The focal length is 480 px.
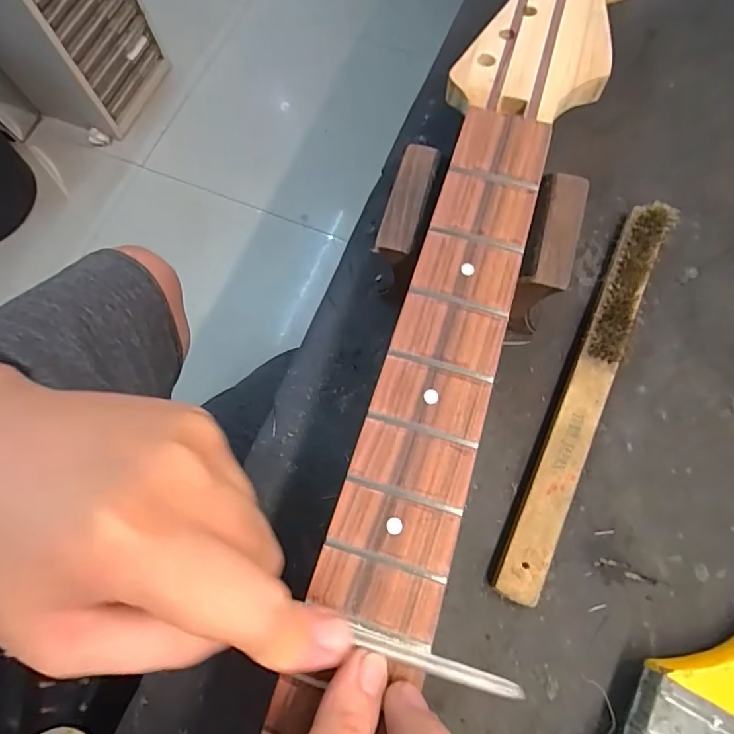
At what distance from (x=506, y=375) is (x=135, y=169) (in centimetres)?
130.9

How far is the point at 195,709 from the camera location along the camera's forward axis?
227 millimetres

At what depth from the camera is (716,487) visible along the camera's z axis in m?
0.253

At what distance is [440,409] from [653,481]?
0.139 metres

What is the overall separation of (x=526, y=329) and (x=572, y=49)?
6.28 inches

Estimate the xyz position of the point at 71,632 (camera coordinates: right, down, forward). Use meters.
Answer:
(-0.087, 0.078, 0.140)

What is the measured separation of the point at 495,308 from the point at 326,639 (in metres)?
0.148

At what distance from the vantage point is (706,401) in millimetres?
268

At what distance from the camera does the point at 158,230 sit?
1352 mm

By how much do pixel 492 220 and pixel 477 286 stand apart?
1.38 inches

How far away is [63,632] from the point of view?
0.458 ft

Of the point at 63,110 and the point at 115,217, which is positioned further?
the point at 115,217

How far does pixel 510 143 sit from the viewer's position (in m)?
0.238

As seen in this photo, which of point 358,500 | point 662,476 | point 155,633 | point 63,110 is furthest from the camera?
point 63,110

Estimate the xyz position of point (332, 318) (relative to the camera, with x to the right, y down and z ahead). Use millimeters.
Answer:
(-20, -29, 290)

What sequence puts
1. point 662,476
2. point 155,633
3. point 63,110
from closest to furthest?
point 155,633 < point 662,476 < point 63,110

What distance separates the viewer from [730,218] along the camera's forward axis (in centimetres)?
30.7

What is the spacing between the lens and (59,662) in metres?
0.145

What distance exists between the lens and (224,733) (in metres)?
0.221

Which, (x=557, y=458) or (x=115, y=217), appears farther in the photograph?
(x=115, y=217)

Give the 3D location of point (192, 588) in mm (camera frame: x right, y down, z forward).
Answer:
(-48, 60, 131)

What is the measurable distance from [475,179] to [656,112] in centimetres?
19.0

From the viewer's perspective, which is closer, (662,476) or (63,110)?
(662,476)
